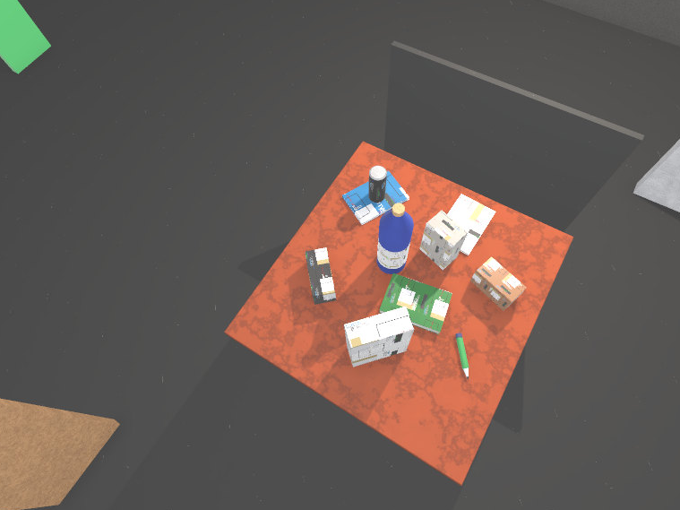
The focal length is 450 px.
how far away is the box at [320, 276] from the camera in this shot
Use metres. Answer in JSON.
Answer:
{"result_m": 1.28}
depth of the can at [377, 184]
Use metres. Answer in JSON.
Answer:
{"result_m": 1.35}
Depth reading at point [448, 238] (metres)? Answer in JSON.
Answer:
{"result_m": 1.21}
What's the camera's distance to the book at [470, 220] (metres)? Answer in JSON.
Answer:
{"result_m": 1.41}
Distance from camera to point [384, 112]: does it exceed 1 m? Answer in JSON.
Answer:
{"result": true}
